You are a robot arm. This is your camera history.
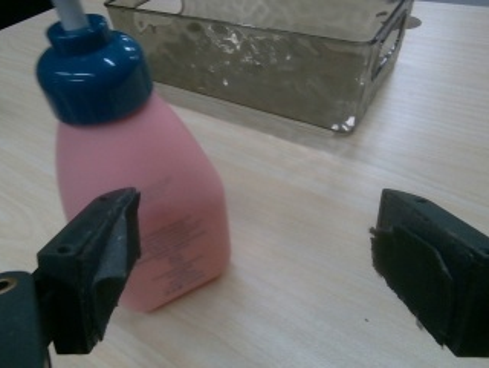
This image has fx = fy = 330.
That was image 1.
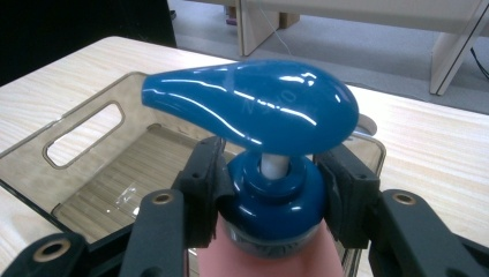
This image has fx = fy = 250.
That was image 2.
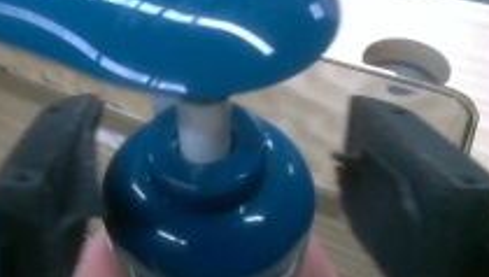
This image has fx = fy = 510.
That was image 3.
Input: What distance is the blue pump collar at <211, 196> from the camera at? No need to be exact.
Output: 7 cm
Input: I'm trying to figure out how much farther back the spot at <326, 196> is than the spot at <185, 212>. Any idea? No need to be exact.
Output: 18 cm
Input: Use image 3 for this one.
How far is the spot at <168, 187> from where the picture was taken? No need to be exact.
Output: 7 cm
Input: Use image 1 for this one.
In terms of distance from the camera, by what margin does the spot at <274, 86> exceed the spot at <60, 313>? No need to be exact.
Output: 21 cm
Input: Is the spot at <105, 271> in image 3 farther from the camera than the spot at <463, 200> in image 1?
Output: no
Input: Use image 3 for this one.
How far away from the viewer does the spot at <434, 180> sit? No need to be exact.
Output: 7 cm
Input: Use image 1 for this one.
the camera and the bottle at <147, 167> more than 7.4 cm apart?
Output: yes
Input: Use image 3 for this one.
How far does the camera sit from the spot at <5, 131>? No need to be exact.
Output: 26 cm
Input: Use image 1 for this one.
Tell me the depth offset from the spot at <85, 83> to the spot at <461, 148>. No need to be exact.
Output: 16 cm
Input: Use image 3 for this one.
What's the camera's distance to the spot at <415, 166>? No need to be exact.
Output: 8 cm
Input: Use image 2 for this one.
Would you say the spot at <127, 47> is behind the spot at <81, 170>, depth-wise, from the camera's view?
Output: yes
